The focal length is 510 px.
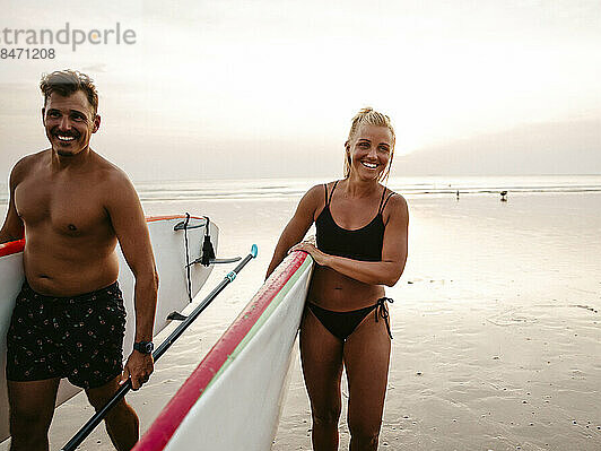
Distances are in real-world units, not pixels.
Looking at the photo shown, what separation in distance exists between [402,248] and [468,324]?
3.13 m

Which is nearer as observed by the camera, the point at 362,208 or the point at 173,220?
the point at 362,208

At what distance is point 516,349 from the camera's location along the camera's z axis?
4.33m

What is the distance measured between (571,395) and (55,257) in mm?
3371

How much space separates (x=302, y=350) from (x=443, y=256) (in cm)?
676

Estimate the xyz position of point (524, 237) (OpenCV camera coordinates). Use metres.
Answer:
(4.83, 0.27, 10.83)

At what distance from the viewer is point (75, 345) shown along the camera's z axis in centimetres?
237

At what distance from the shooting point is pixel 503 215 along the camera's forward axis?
53.2ft

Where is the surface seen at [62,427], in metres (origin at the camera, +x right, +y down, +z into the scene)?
(-1.49, 1.27, 3.21)

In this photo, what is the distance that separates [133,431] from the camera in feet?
8.58

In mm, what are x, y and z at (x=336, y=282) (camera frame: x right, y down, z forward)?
(170, 269, 2413)

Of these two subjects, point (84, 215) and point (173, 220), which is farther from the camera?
point (173, 220)

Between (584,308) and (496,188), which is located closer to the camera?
(584,308)

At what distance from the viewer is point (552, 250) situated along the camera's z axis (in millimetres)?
9127

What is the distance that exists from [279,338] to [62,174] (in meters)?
1.29

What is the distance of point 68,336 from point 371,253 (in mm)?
1449

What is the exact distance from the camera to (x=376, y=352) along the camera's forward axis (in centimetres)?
228

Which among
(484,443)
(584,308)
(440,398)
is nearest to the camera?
(484,443)

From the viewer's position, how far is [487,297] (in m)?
5.97

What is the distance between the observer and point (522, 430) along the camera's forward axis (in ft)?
10.1

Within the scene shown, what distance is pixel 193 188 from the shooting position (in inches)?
1610

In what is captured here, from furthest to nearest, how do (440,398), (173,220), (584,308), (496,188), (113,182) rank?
(496,188), (584,308), (173,220), (440,398), (113,182)

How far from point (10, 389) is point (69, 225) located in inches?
31.8
